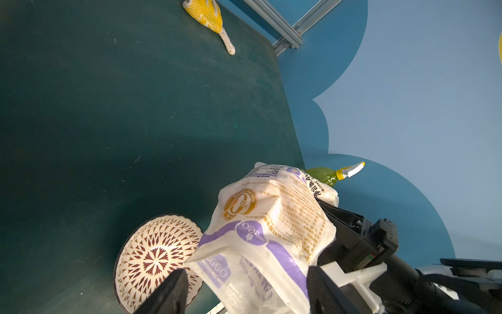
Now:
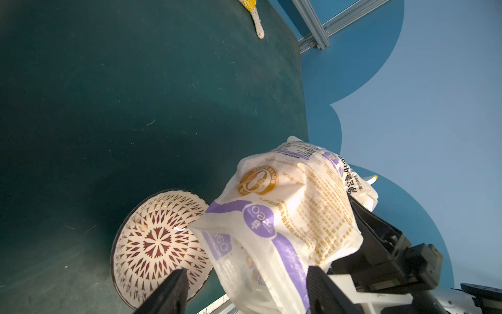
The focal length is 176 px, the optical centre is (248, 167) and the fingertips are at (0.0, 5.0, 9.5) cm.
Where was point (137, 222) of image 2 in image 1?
[134, 248]
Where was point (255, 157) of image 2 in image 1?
[232, 185]
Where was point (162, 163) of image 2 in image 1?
[151, 192]
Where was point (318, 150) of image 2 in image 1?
[282, 167]
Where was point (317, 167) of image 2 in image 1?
[285, 180]
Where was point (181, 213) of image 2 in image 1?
[173, 233]
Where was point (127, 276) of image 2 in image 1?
[131, 294]
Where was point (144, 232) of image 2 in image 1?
[143, 254]
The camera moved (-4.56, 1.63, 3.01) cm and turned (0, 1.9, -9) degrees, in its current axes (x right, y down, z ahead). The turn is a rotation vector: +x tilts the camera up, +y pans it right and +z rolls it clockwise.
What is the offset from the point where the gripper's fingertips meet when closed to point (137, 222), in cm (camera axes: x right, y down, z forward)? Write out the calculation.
Same point in image 1: (134, 248)
Lens distortion: small
Without the rotation = (134, 248) rotated by (0, -1.9, 9) degrees = (114, 230)
Parallax in x = 114 - 137 = -23 px
Pixels from centre = 114 - 248 = -134 px
Depth = (focal length × move right - pixels from centre × move ahead) / parallax = (176 × (-4.56) - (-134) × 3.01) / (-23) = (-802.56 - (-403.34)) / (-23) = -399.22 / (-23) = 17.4 cm
Right of the camera ≈ -10.9 cm
Down from the camera ≈ 5.0 cm
From the fingertips = (right, down, depth) - fingertips = (-10.9, 5.0, 17.4) - (0.0, 5.0, 9.5) = (-10.9, 0.0, 7.9) cm
Is that point where the fingertips would close? no
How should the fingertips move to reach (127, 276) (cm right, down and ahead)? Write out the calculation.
Same point in image 1: (131, 294)
Lens distortion: small, but non-square pixels can throw off triangulation
Depth ≈ 16.7 cm
Right of the camera ≈ -11.4 cm
Down from the camera ≈ 9.6 cm
From the fingertips = (right, down, depth) - fingertips = (-11.4, 9.6, 16.7) - (0.0, 5.0, 9.5) = (-11.4, 4.6, 7.2) cm
Is that point where the fingertips would close? no
